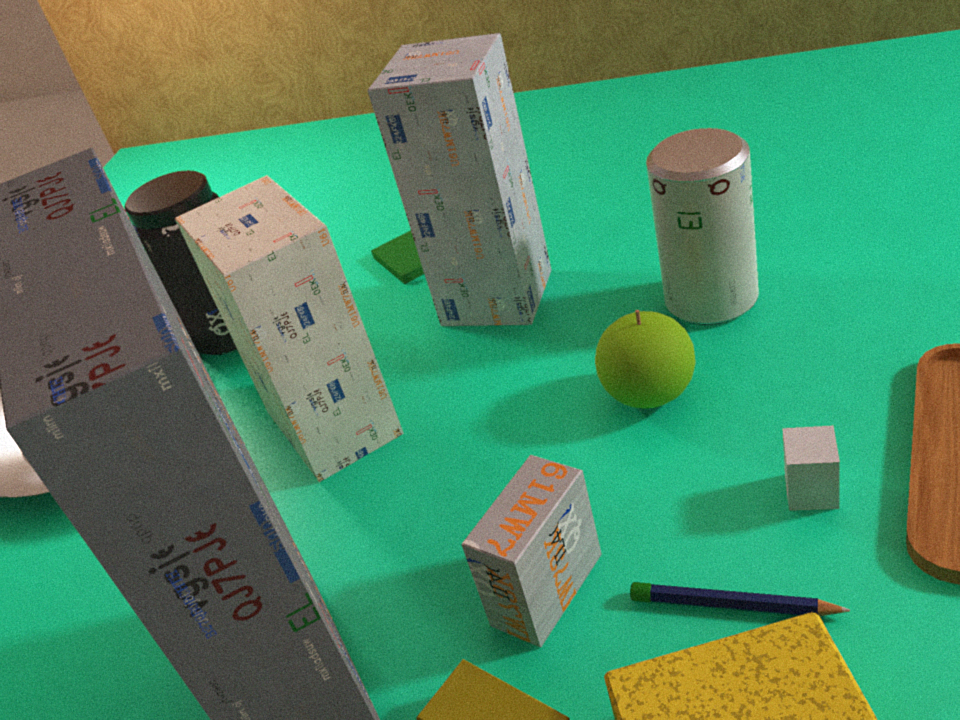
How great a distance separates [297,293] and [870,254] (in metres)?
0.414

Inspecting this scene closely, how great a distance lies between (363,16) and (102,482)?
0.861 meters

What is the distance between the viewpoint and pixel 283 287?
22.68 inches

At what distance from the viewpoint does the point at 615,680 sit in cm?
44.6

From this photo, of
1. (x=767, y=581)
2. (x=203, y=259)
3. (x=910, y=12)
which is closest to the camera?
(x=767, y=581)

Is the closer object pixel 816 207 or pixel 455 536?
pixel 455 536

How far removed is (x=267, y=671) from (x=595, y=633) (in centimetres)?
21.3

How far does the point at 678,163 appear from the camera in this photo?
0.631 metres

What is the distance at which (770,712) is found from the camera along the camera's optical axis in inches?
16.45

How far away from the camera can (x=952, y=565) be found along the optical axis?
1.600 feet

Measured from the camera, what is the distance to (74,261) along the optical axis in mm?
337

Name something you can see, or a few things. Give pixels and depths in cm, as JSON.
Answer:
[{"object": "box", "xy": [533, 549], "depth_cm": 48.7}, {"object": "can", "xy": [704, 224], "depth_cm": 63.7}]

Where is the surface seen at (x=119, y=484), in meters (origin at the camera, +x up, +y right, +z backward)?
(-0.037, -0.107, -0.292)

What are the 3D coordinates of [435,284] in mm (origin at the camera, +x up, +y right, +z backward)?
(57, -33, -737)

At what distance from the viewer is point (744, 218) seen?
64.5 centimetres

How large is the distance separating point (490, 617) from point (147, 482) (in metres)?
0.273

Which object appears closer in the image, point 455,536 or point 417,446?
point 455,536

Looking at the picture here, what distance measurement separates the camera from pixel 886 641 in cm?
47.6
